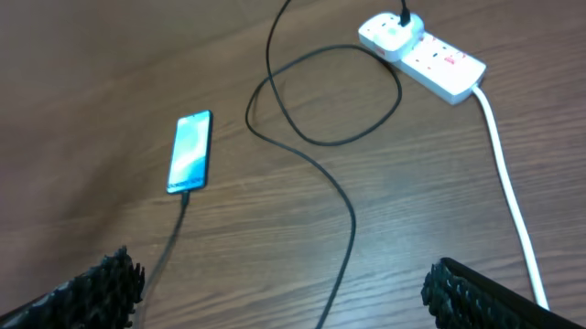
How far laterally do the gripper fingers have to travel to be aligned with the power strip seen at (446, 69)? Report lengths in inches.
8.3in to the right
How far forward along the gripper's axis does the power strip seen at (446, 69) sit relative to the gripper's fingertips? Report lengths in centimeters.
34.8cm
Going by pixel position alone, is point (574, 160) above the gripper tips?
yes
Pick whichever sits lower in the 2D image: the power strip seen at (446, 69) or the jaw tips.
the jaw tips
